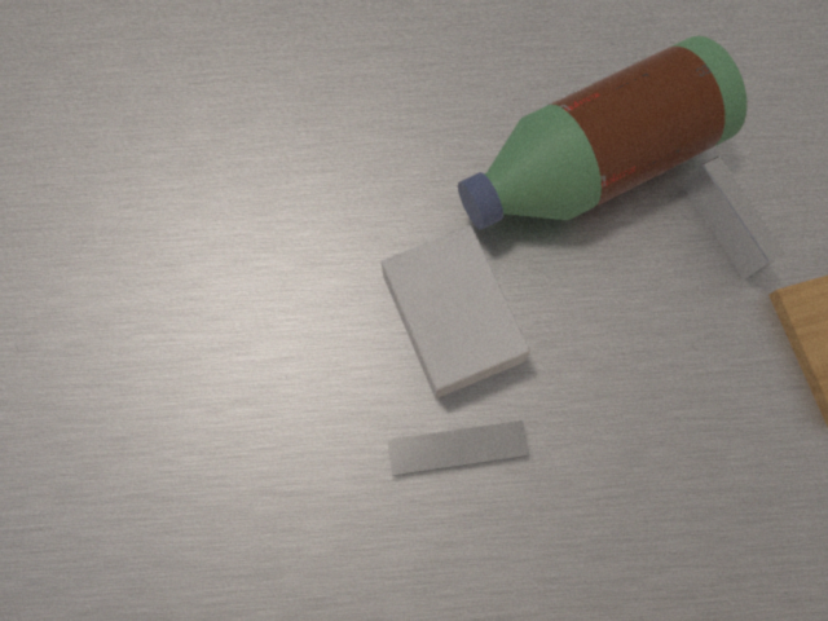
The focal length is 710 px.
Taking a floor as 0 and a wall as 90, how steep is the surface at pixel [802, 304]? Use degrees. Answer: 0
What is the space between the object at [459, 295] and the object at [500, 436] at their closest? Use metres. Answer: 0.020
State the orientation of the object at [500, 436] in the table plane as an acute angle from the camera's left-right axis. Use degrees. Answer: 8
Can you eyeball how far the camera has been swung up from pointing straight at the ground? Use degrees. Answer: 16
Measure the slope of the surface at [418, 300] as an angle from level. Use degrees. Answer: 0
